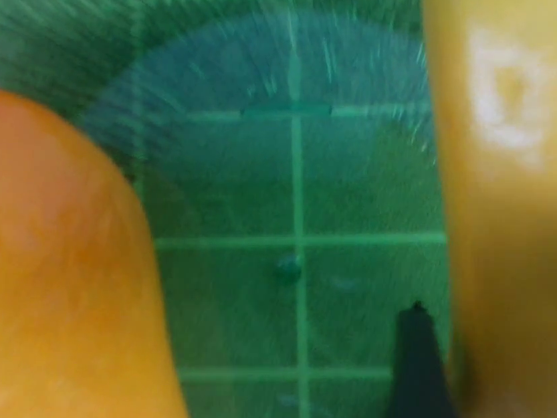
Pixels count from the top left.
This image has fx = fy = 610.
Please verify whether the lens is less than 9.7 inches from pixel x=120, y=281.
yes
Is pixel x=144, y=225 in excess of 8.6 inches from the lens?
no
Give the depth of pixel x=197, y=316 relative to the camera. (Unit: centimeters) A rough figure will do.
18 centimeters or so.
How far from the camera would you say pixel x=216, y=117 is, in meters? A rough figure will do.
I'd estimate 0.19 meters.
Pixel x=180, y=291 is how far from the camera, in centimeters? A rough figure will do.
Pixel x=180, y=291 sits about 18 centimeters away.
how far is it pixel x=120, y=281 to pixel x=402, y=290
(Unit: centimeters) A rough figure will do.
approx 8 centimeters
